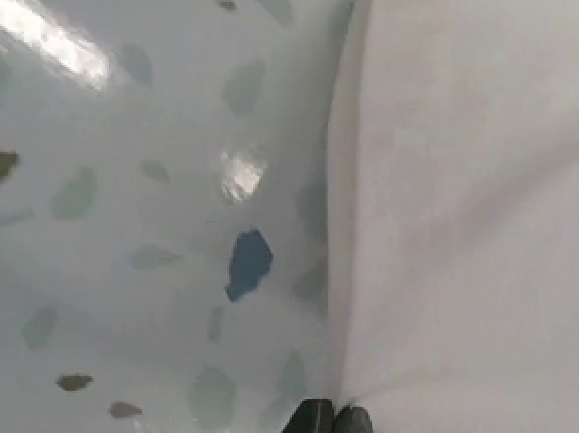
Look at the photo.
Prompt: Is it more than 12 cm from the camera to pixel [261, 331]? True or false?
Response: True.

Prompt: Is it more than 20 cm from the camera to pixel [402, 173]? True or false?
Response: True.

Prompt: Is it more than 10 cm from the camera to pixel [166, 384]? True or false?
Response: True.

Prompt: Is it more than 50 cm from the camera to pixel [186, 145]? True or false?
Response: False.

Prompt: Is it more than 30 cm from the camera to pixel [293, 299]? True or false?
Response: False.

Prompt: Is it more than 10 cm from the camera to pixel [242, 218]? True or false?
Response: True.

